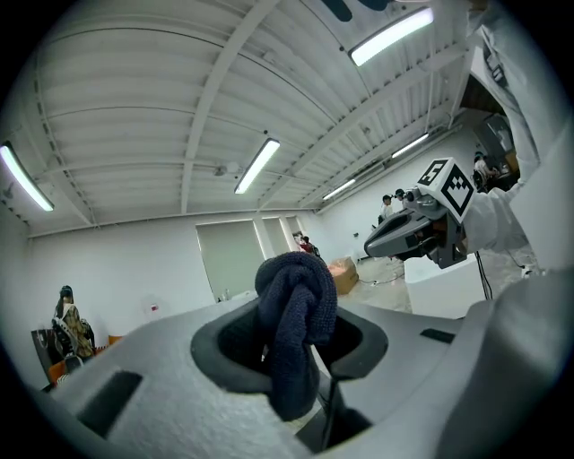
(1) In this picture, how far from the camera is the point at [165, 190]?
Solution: It's roughly 1.767 m from the lens.
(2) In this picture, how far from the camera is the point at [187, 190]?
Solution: It's roughly 1.826 m from the lens.
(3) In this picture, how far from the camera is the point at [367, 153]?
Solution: It's roughly 2.875 m from the lens.
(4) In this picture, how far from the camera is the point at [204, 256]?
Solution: It's roughly 2.512 m from the lens.
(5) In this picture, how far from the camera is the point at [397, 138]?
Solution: It's roughly 2.290 m from the lens.
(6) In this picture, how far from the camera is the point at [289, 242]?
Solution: It's roughly 4.184 m from the lens.
